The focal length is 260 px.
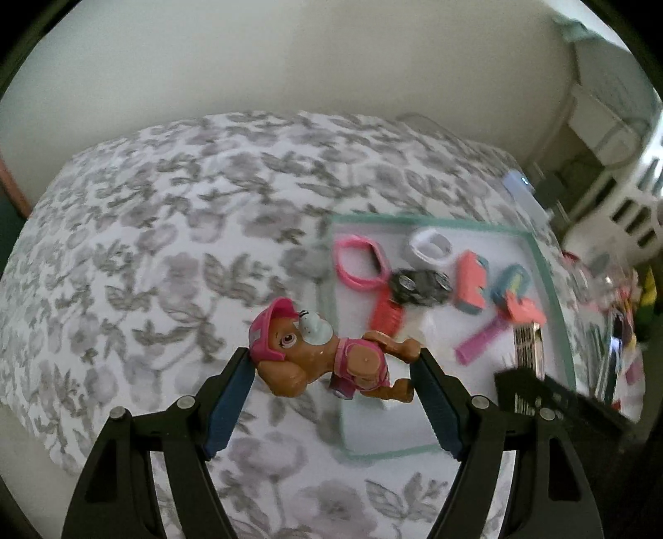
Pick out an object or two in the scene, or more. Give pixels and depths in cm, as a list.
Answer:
- teal-rimmed white tray (414, 217): 26.5 cm
- brown toy dog (322, 352): 9.7 cm
- bedspread (165, 248): 26.4 cm

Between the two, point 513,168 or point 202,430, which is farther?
point 513,168

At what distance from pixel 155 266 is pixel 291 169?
221mm

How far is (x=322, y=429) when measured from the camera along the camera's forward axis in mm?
194

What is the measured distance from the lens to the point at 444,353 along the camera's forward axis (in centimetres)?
22.6

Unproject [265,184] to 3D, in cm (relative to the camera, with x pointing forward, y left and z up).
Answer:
(31.4, 8.7, 13.3)

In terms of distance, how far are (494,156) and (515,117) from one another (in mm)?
139

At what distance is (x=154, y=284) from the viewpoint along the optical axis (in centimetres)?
24.3

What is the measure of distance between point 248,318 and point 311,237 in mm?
112

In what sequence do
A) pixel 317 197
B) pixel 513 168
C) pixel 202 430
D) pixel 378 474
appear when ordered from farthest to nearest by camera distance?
pixel 513 168
pixel 317 197
pixel 378 474
pixel 202 430

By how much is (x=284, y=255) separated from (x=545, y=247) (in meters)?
0.41

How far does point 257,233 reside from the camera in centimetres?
27.9

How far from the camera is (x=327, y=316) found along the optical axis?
0.790ft

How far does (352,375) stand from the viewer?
9.6cm

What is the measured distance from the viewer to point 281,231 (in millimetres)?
281

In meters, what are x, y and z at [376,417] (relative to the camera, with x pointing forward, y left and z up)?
(0.199, -0.040, -0.116)

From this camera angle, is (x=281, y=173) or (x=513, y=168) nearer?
(x=281, y=173)

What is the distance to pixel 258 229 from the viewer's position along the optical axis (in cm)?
28.1
